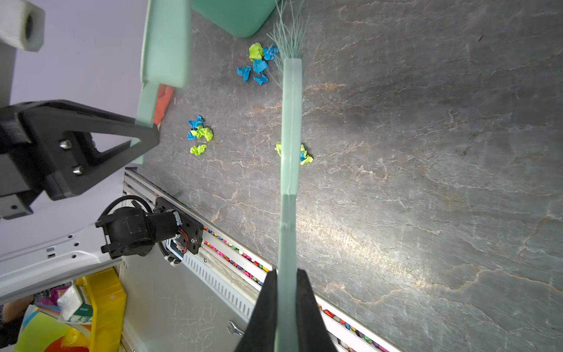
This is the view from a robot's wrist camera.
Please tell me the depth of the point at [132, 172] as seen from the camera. 64.4 cm.
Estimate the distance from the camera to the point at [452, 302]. 22.8 cm.
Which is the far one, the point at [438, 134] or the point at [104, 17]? The point at [104, 17].
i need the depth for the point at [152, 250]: 58.1 cm.
